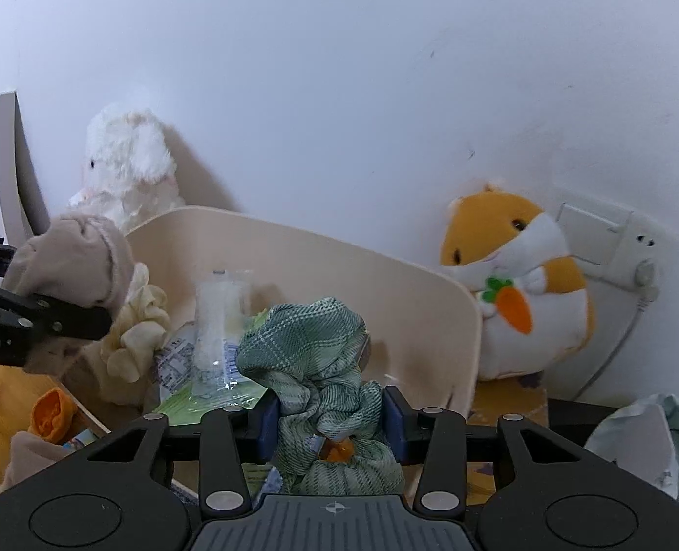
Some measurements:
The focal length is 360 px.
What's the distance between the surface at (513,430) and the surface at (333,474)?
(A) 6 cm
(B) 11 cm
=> A
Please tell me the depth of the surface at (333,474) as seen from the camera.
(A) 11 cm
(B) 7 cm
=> A
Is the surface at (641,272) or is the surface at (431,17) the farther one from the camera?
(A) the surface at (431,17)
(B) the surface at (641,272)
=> B
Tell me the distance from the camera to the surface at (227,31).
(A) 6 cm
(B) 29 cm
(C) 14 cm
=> B
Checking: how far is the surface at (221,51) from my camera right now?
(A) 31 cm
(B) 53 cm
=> A
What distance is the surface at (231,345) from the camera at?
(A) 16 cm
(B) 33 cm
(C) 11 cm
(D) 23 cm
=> D
